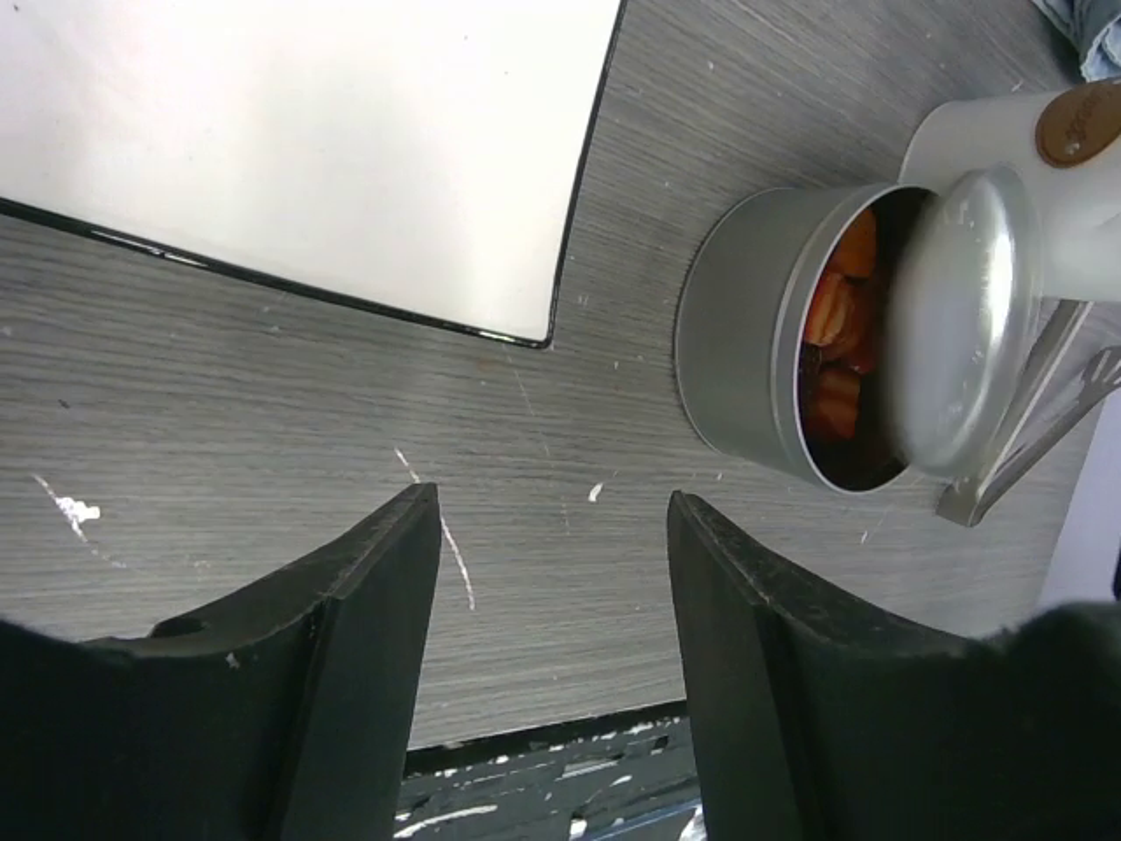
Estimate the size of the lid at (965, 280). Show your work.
Real span ≈ 13.7 cm
Edge pixels: (942, 477), (979, 171)
Span in the image = √((979 − 942)² + (477 − 171)²) = 308 px
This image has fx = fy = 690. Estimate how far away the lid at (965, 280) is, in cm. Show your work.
Distance from the camera = focal length × real span ÷ span in the image = 690 × 13.7 ÷ 308 = 30.7 cm
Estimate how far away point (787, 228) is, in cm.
27.6
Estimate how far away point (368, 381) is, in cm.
23.4
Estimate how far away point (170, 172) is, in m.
0.175
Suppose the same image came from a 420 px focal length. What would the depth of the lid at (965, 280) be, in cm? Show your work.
Distance from the camera = focal length × real span ÷ span in the image = 420 × 13.7 ÷ 308 = 18.7 cm
